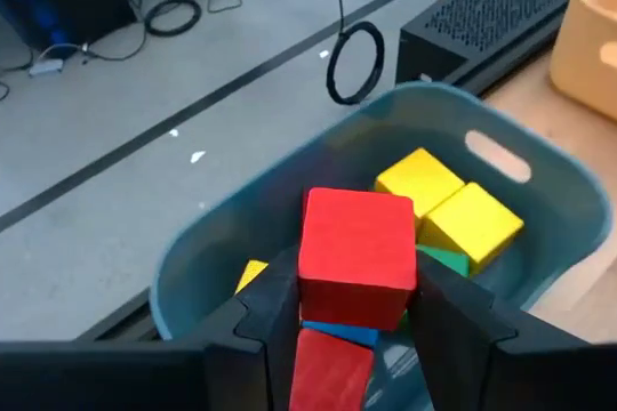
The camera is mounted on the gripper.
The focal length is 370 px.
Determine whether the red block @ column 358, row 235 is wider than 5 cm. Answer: no
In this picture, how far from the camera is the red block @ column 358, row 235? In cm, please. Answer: 9.8
